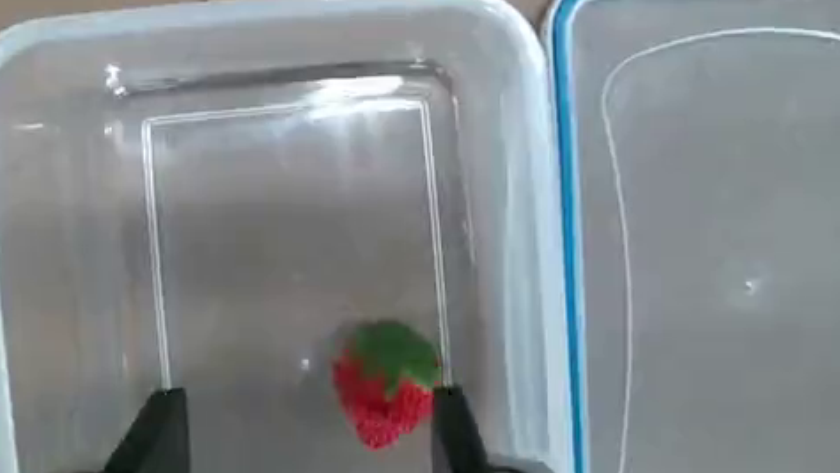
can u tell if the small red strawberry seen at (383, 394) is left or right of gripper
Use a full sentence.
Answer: Aligning the TCP with the small red strawberry seen at (383, 394) requires a shift to the right.
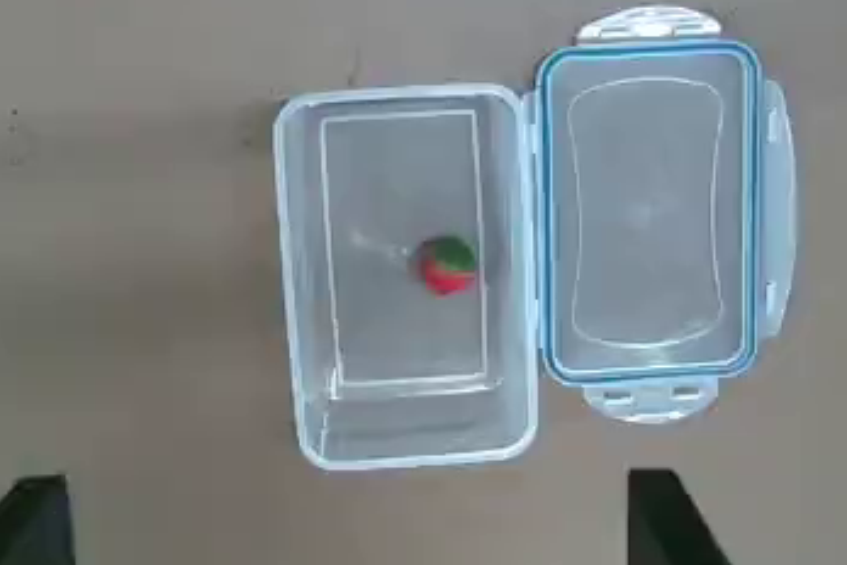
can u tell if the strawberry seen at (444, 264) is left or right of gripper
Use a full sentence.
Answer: Aligning the TCP with the strawberry seen at (444, 264) requires a shift to the right.
